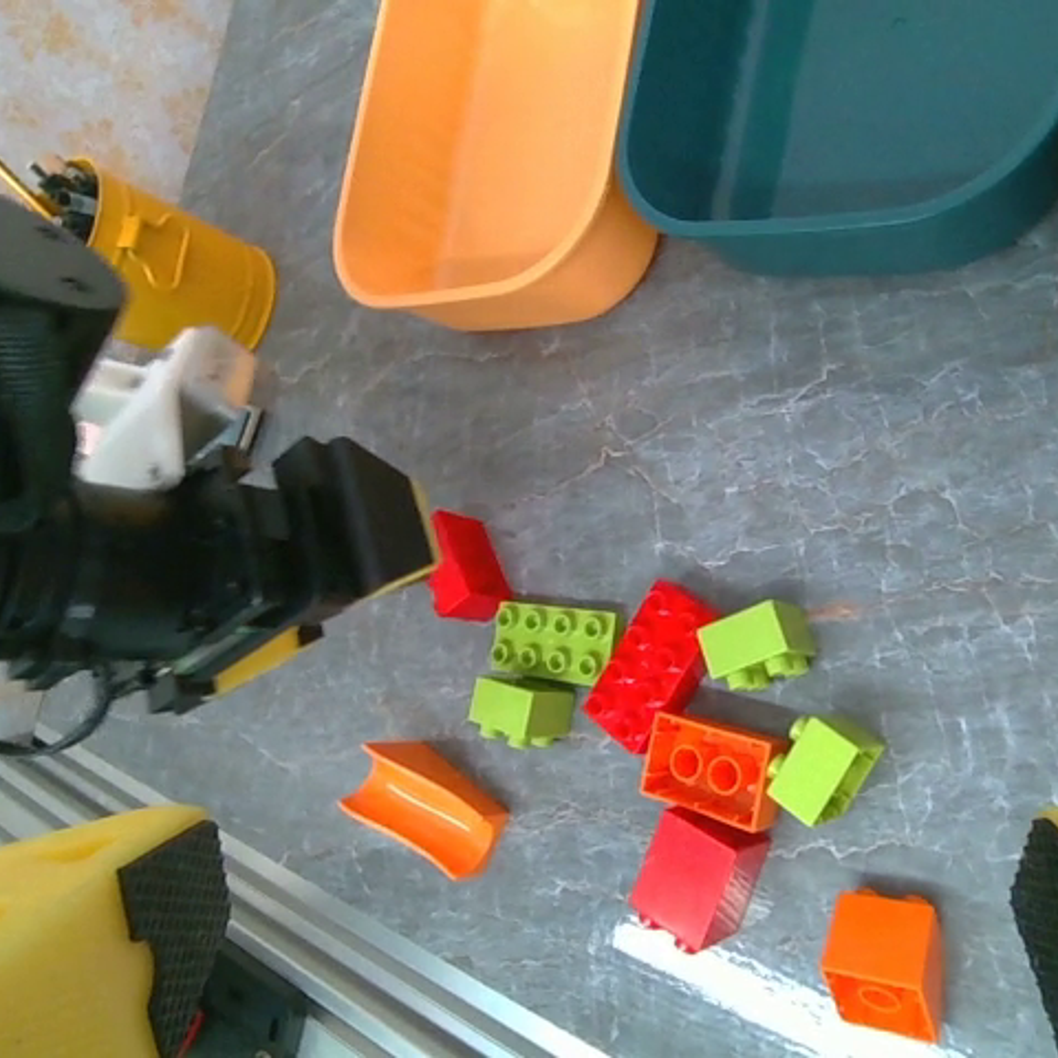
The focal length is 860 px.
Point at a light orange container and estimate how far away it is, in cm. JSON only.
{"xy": [486, 219], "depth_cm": 45.9}
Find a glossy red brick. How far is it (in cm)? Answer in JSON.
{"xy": [697, 882], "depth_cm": 29.9}
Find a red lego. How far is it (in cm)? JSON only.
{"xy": [653, 673], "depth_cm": 33.8}
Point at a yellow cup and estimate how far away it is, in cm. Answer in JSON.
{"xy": [188, 274], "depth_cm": 50.4}
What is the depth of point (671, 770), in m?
0.33
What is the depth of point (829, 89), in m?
0.36
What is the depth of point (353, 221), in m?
0.43
